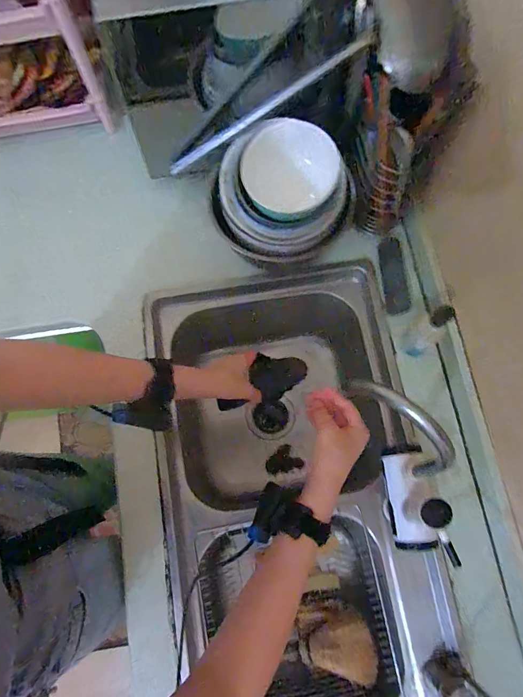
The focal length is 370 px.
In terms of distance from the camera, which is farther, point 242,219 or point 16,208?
point 16,208

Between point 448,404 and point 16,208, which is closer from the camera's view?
point 448,404

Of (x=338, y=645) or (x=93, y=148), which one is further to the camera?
(x=93, y=148)

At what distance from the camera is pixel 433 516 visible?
1.400 ft

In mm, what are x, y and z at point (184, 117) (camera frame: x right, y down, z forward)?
(-168, -467, 898)

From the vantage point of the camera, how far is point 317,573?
0.606 meters

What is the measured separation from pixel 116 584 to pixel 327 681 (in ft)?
1.216

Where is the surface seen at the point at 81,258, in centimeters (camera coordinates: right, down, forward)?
(-44.8, -19.7, 95.5)

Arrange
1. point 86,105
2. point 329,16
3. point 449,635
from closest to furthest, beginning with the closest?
1. point 449,635
2. point 329,16
3. point 86,105

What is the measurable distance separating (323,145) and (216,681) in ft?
2.306

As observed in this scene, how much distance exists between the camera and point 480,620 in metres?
0.472

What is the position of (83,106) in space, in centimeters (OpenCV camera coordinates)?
(-33.7, -43.2, 78.7)

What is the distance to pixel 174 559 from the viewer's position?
1.722 feet

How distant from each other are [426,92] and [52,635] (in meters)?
0.812

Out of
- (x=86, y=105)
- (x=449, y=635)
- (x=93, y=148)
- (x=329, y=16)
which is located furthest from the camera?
(x=93, y=148)

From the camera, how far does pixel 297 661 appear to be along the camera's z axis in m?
0.506

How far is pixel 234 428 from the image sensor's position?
0.834 m

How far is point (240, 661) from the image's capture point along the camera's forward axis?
0.908ft

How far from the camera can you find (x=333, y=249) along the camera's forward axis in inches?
28.02

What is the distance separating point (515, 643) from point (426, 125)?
0.720 meters

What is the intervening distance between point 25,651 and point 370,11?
0.868 meters

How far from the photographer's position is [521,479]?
1.719 feet

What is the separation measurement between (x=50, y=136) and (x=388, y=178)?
2.201 ft
